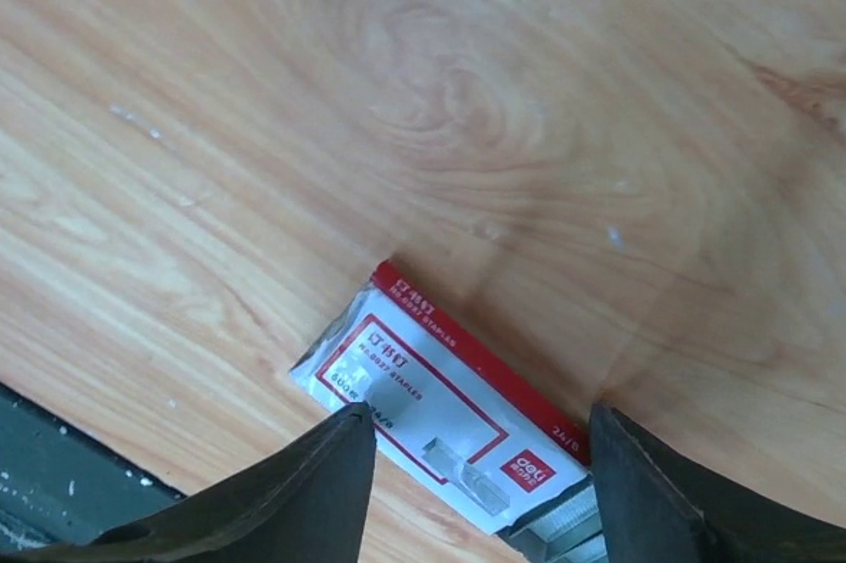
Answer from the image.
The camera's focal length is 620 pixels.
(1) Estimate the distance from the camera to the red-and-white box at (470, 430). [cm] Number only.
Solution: 14.8
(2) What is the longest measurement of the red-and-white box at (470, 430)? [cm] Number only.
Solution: 6.8
